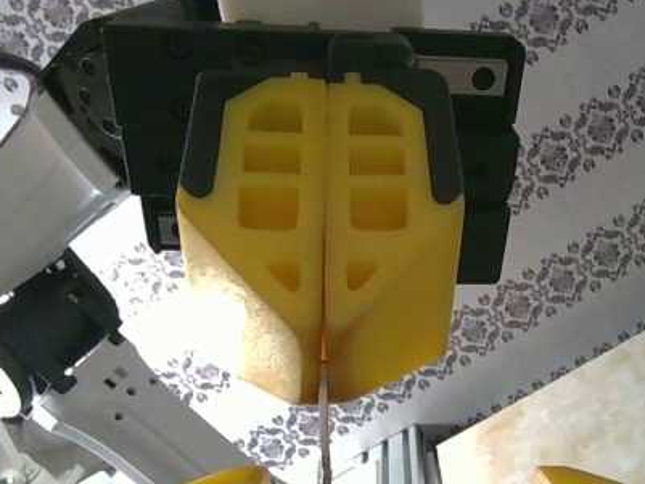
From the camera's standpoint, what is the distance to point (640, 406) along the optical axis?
558 millimetres

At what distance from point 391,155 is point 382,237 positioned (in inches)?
0.83

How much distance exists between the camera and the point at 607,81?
0.650 meters

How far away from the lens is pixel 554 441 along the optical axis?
0.593 m

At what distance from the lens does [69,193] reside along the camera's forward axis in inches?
12.36

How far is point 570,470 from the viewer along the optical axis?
0.084m

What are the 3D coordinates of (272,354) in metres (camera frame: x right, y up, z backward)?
(-0.008, -0.018, -0.103)

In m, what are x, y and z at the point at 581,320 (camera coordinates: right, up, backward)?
(0.310, -0.095, -0.726)

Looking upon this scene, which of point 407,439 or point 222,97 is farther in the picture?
point 407,439

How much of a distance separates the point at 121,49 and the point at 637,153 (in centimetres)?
65.3

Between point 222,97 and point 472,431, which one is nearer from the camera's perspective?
point 222,97

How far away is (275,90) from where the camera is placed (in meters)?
0.130

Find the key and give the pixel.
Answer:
(322, 478)

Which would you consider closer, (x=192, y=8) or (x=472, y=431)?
(x=192, y=8)

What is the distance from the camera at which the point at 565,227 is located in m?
0.697

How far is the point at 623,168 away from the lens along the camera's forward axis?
0.673 meters

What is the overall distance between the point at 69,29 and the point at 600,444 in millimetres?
663

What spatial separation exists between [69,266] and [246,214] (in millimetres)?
358
